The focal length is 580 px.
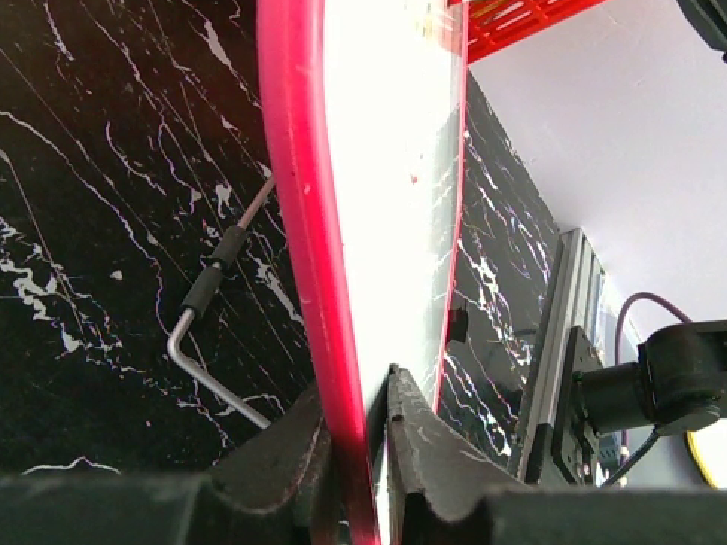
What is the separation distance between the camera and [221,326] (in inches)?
10.93

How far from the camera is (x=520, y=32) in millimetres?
533

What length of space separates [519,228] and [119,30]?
45.2 cm

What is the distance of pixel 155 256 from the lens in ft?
0.867

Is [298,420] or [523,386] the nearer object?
[298,420]

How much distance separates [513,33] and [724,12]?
0.312m

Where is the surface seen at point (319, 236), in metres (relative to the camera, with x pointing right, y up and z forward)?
(-0.005, 0.004, 0.073)

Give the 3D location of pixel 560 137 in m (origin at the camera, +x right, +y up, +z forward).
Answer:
(0.249, 0.169, 0.738)

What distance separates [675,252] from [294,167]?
2.690ft

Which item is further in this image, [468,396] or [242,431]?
[468,396]

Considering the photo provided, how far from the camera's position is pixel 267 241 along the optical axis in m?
0.323

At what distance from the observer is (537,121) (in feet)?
2.418

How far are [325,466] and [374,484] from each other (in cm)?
2.5

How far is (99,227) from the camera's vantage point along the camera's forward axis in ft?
0.813

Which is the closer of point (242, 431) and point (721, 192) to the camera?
point (242, 431)

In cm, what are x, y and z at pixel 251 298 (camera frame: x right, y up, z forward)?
(-5.8, -1.4, 29.8)

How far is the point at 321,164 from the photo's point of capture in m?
0.069

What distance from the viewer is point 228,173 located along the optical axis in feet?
1.044

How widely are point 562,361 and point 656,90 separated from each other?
0.348m

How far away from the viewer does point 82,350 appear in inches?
8.78

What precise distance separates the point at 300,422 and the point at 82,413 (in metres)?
0.147

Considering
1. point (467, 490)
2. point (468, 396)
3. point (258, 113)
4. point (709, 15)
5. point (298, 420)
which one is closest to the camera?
point (467, 490)

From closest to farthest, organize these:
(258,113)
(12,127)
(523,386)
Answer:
(12,127), (258,113), (523,386)
